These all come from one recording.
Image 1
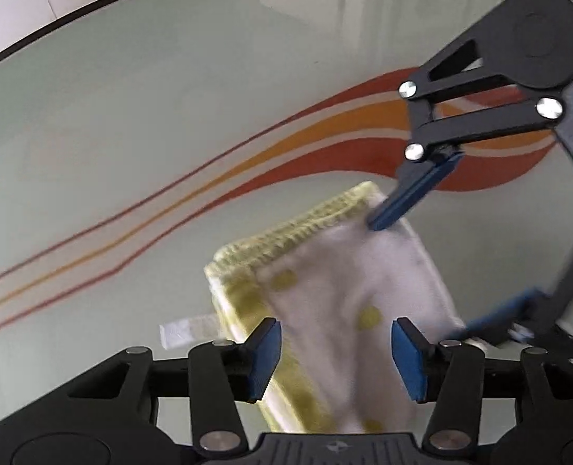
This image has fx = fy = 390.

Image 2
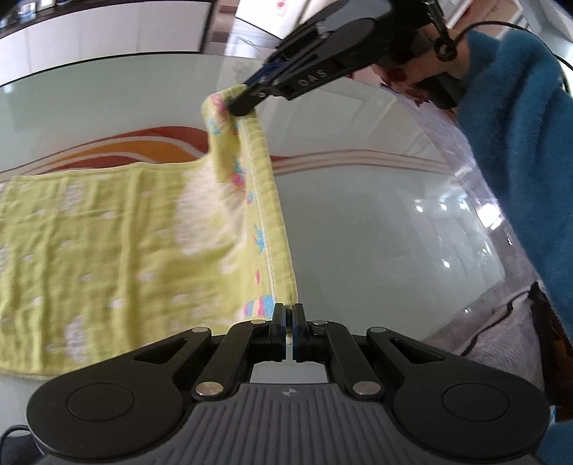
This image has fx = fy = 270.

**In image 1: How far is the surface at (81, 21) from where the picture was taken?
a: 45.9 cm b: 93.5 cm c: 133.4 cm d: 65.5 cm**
a

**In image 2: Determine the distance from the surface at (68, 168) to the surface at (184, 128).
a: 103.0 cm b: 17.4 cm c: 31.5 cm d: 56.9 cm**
b

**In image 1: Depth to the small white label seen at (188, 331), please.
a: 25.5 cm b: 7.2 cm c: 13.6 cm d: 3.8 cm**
a

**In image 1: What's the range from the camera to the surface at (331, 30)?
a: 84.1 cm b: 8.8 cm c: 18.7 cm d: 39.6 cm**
d

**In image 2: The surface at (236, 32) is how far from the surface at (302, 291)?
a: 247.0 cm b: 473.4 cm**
a

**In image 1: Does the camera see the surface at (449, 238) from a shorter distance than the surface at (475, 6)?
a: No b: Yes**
b

